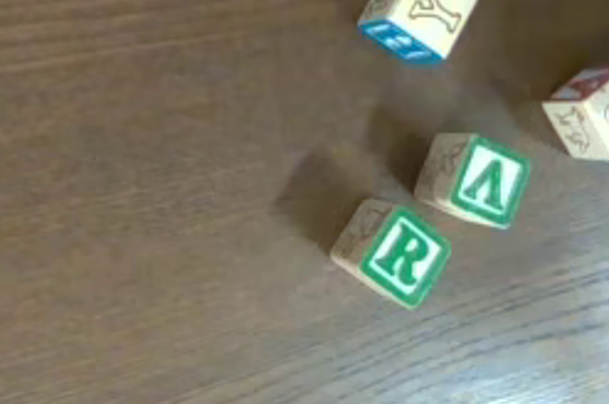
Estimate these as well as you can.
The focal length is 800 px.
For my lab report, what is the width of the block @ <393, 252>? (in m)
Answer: 0.040 m
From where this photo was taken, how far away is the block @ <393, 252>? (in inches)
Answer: 12.0 in
